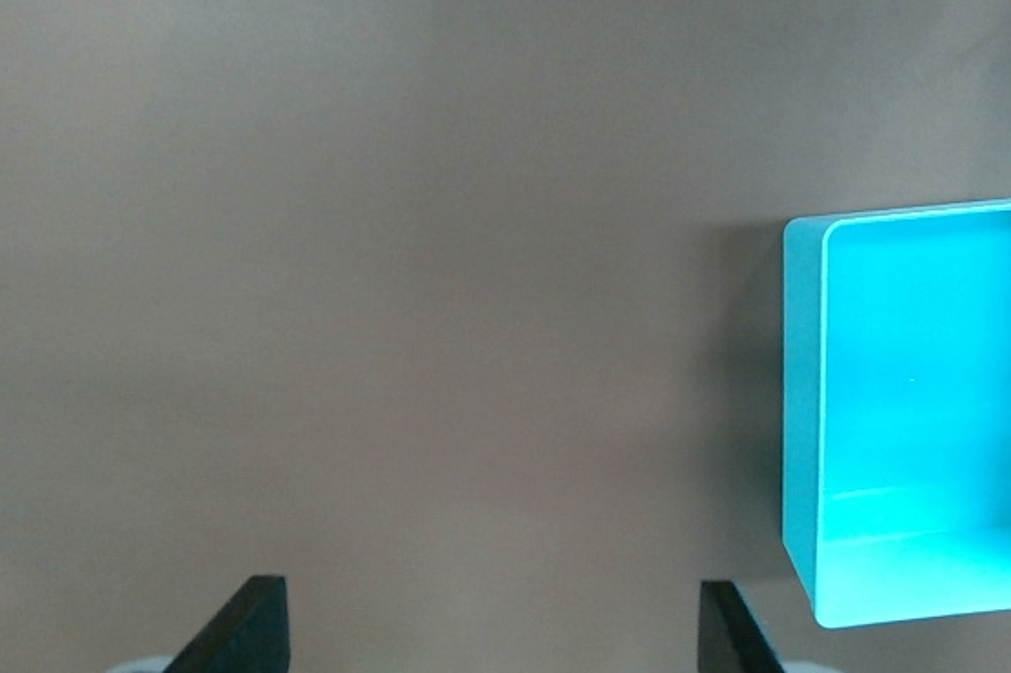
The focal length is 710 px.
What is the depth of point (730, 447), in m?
0.62
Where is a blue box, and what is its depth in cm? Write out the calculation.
Location: (955, 329)
Edges: (952, 205), (952, 614)
Span in pixels = 614 - 205 = 409 px
Physical span: about 32.0 cm
Distance from the camera = focal length * physical span / span in pixels = 710 * 32.0 / 409 = 55.6 cm
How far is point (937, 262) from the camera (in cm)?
57.5
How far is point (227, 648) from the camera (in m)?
0.12
